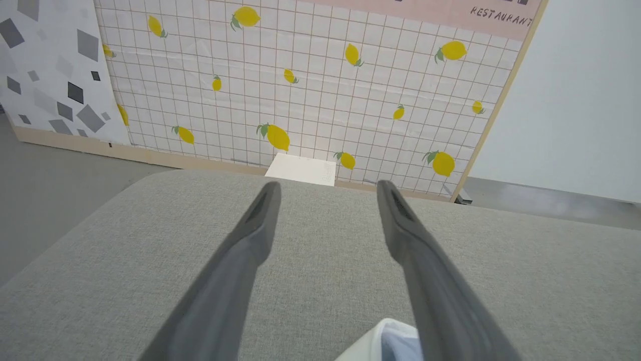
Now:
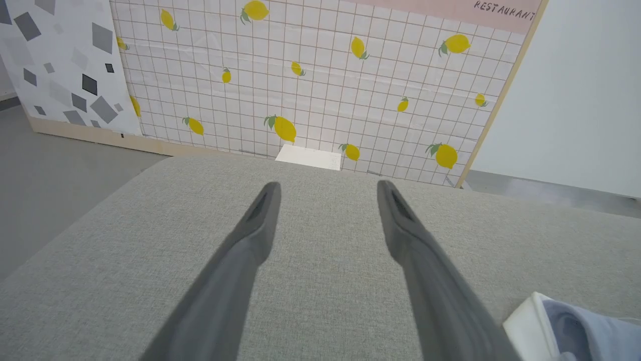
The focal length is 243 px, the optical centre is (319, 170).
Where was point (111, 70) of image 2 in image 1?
[97, 78]
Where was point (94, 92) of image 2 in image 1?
[80, 100]
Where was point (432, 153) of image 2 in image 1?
[429, 161]
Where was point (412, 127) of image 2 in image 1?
[408, 134]
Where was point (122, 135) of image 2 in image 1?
[110, 144]
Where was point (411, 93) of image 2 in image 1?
[407, 100]
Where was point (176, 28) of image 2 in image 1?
[164, 35]
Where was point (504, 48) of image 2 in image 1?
[501, 55]
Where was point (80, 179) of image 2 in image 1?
[66, 191]
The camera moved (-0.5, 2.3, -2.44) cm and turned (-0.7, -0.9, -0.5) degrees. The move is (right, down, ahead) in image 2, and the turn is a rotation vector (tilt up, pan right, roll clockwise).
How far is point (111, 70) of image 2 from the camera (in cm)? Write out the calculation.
Match in image 1: (97, 78)
Lens distortion: too large to triangulate
Estimated depth ≈ 83.2 cm
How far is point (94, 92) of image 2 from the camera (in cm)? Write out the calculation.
Match in image 1: (80, 100)
Lens distortion: too large to triangulate
Estimated depth ≈ 88.9 cm
